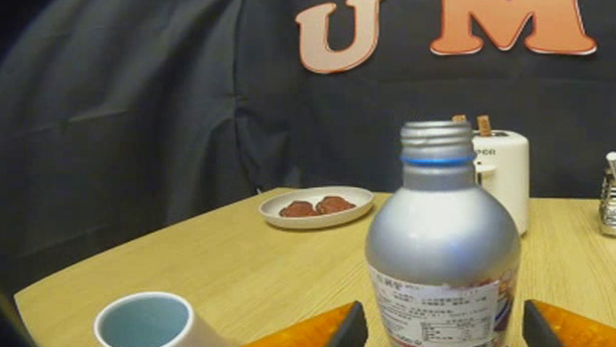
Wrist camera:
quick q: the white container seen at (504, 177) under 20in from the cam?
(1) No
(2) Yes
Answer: 2
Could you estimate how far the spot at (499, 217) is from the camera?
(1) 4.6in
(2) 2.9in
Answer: 1
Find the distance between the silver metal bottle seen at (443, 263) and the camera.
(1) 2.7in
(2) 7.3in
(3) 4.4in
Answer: 3
